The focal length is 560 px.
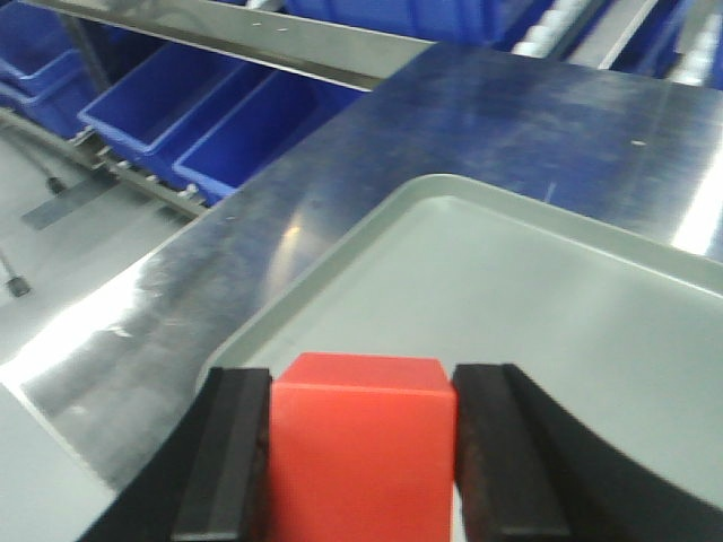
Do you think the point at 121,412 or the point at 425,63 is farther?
the point at 425,63

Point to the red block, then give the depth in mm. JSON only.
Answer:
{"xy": [362, 446], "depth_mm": 95}

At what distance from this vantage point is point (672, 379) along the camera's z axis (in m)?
0.29

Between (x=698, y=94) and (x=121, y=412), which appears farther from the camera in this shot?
(x=698, y=94)

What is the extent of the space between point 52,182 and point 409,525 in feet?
6.80

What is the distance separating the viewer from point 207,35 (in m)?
0.92

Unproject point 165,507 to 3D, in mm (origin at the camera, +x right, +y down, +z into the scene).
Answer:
(-25, 33, 74)

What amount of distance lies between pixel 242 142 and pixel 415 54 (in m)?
0.59

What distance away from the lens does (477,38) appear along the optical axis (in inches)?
23.63

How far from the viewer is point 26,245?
1643 millimetres

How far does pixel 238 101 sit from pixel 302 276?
917mm

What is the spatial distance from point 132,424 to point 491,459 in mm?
307

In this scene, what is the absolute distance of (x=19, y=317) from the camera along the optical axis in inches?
56.37

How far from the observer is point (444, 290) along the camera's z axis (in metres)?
0.36

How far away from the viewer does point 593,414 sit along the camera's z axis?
0.29 meters

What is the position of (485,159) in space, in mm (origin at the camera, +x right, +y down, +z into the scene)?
(101, -75, 451)

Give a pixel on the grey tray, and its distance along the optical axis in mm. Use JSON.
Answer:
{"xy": [542, 283], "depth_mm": 354}

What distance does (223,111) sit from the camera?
1223 mm

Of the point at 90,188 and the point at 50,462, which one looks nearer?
the point at 50,462
